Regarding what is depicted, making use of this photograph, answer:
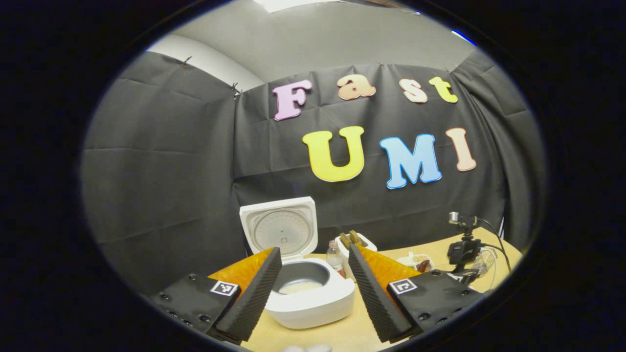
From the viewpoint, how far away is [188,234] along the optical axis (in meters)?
0.565

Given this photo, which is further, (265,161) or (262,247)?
(265,161)

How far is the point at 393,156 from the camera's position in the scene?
0.783m

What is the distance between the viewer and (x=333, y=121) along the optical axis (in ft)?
2.886

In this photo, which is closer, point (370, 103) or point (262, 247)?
point (262, 247)

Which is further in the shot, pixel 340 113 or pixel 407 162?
pixel 340 113

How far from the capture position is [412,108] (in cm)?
75.2

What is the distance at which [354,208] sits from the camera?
2.770 feet

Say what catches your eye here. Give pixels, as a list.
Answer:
- rice cooker (310,298)
- table (342,332)

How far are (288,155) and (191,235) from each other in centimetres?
78.7

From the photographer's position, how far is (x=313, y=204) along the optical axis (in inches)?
20.83

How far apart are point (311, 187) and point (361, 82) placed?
0.867 meters

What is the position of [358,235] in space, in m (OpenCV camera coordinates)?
(0.211, 0.306, 0.655)

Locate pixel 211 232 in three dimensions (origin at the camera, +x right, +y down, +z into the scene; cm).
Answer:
(-58.8, 36.5, 71.4)

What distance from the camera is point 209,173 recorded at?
0.799 m

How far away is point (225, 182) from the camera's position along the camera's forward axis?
2.992ft

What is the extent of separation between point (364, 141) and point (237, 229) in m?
1.015

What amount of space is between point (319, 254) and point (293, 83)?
136.0 centimetres
